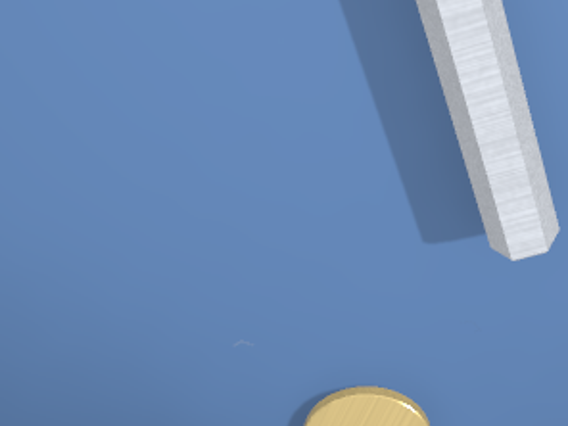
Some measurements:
### Range to the point at (123, 409) (inches)? No need to be exact. Return JSON.
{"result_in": 5}

### what depth is the point at (528, 135) at
In inches, please. No need to be exact. Return JSON.
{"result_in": 3}

### Find the depth of the point at (298, 217). In inches, please. No need to be exact. Return JSON.
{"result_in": 4}

